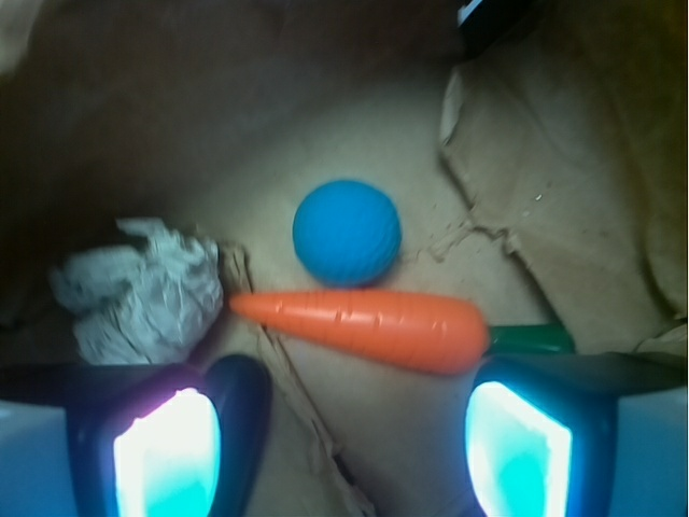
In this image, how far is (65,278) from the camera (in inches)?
4.21

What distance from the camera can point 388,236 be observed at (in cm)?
12.4

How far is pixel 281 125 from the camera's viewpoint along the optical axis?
0.152 m

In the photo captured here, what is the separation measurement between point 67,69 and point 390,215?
0.104 meters

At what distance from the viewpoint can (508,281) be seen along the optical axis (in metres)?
0.147

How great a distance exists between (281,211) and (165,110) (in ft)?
0.189

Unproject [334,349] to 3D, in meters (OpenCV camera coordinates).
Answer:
(0.003, 0.034, 0.142)

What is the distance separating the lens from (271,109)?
0.479 ft

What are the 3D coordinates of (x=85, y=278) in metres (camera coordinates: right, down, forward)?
(-0.076, 0.005, 0.107)

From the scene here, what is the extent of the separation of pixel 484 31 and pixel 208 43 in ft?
0.373

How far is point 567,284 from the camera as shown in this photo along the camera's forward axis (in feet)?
0.451

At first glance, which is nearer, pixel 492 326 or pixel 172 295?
pixel 172 295

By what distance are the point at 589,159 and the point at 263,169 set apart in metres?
0.142

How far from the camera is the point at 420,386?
14.0 centimetres

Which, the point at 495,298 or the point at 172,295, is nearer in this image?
the point at 172,295

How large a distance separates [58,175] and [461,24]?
16.5 centimetres

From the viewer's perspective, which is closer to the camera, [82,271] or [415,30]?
[82,271]

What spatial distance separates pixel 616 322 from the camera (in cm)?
13.4

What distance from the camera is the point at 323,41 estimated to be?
13.0 centimetres

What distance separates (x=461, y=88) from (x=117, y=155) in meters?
0.130

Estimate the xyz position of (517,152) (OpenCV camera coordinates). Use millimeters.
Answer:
(83, -49, 152)
